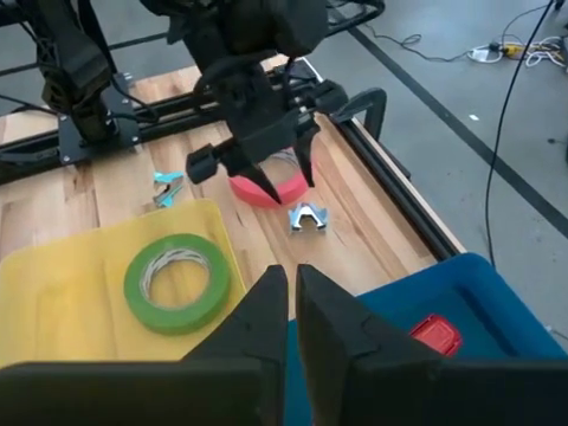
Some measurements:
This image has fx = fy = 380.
Comparing the surface at (462, 117) with the red tape roll at (291, 191), the nearer to the camera is the red tape roll at (291, 191).
The surface at (548, 342) and the red tape roll at (291, 191) sit about 31.6 centimetres from each other.
The distance between the camera and the surface at (374, 175) comes out to 56.4 centimetres.
From the lens, the surface at (341, 406) is about 7.0 centimetres away.
Looking through the camera, the surface at (488, 116) is about 196.5 centimetres away.
